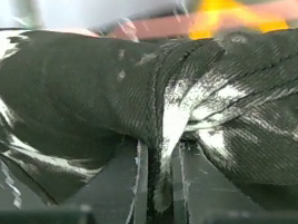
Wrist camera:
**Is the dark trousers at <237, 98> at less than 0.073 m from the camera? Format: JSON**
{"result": false}

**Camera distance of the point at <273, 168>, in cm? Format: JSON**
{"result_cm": 11.8}

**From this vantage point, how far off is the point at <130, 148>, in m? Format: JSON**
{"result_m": 0.118}

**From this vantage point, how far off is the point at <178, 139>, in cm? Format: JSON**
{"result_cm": 12.1}

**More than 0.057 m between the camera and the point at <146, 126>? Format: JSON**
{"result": true}

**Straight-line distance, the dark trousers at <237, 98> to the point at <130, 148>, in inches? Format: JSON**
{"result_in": 1.2}

